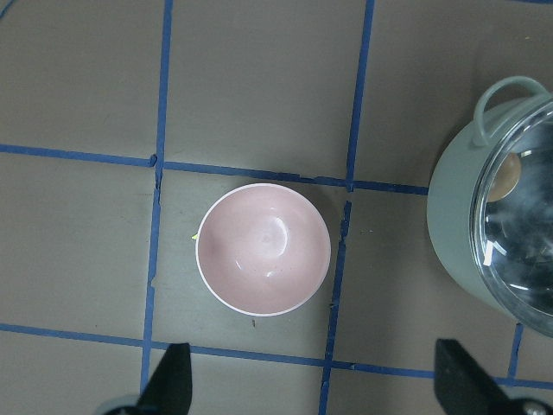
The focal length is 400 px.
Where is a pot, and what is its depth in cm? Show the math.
Location: (471, 192)
Opposite edges: (489, 88), (489, 303)
Size in pixels = 303 - 88 = 215 px
Real size ≈ 21.0 cm
Depth = focal length × real size / size in pixels = 400 × 21.0 / 215 = 39.1 cm
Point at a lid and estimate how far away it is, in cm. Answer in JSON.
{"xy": [511, 215], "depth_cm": 45.8}
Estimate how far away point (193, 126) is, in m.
0.493
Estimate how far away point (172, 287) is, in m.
0.517
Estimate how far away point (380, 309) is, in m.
0.514
